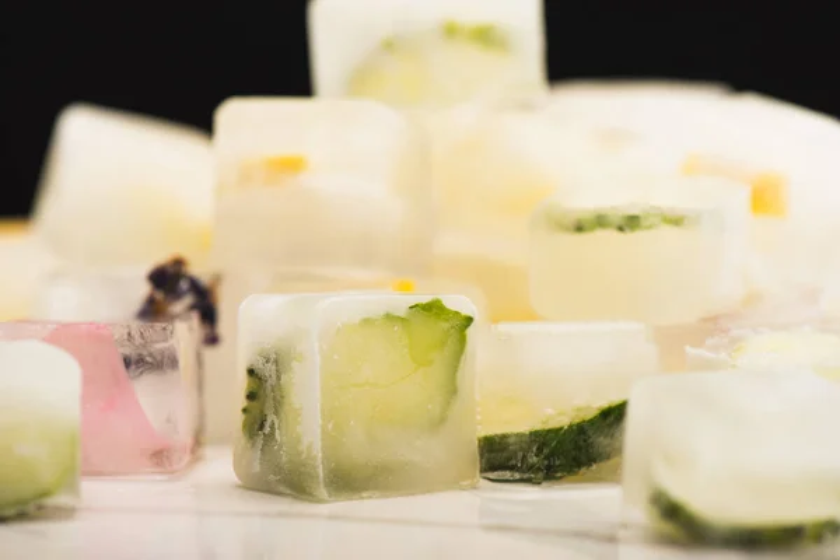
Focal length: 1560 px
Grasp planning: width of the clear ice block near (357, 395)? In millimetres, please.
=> ~33 millimeters
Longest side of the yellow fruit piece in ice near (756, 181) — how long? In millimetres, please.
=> ~20 millimeters
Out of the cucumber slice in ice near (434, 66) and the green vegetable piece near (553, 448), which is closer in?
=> the green vegetable piece
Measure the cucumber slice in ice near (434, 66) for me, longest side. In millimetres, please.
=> ~32 millimeters
